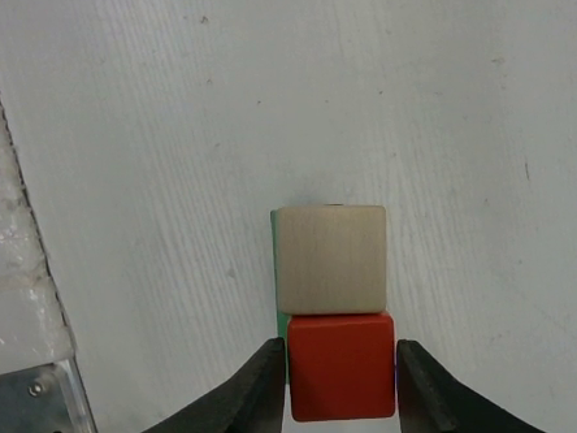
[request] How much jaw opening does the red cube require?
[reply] approximately 2.8 cm
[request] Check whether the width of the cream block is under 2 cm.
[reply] no
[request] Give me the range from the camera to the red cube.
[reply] approximately 13.6 cm
